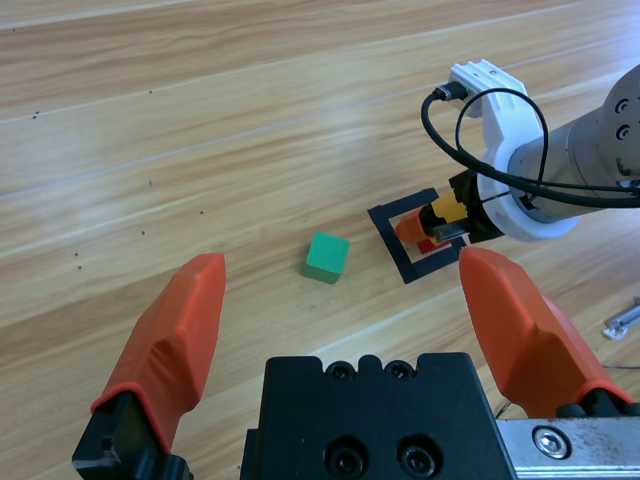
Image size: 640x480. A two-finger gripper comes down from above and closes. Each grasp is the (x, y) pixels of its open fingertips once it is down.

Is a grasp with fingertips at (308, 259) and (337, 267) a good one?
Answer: No

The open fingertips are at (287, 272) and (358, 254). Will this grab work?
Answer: Yes

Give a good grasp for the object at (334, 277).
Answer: [[297, 254], [349, 270]]

